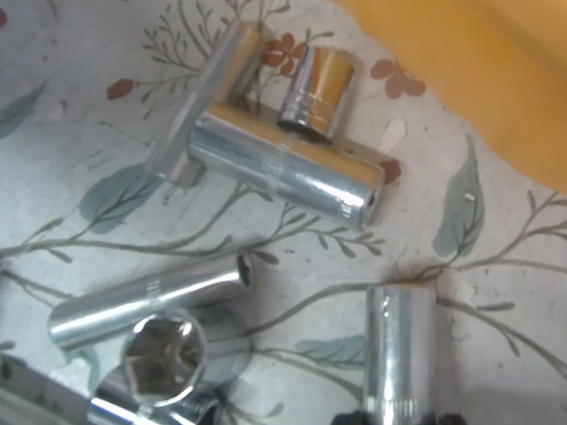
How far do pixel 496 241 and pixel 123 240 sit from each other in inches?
4.06

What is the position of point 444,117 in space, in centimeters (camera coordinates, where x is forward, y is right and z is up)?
(11.2, 4.7, 2.6)

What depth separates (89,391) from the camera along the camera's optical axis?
0.125 m

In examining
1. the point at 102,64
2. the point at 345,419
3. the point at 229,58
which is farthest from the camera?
the point at 102,64

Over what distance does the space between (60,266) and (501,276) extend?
0.396 ft

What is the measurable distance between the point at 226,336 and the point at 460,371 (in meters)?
0.058

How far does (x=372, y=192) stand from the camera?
99 mm

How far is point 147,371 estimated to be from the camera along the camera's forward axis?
0.099 meters

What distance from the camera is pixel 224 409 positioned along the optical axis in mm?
113

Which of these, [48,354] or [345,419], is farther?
[48,354]

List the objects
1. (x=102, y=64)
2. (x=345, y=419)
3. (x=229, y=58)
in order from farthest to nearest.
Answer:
(x=102, y=64) > (x=229, y=58) > (x=345, y=419)

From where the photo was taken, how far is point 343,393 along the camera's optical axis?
4.15 inches

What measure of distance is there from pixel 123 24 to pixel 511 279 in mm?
138

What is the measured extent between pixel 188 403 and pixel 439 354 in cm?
6.0

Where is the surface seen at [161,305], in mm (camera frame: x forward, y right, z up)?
(114, -28, -21)

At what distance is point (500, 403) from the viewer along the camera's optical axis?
0.093 metres

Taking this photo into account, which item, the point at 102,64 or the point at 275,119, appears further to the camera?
the point at 102,64

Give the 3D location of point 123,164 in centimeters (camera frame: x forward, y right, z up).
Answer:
(13.7, -4.3, 1.3)

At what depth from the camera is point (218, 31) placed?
13.8 centimetres

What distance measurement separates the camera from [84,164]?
0.140 m

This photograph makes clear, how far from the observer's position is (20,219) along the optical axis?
0.465 feet

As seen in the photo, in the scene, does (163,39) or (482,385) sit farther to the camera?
(163,39)

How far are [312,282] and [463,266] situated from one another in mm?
41
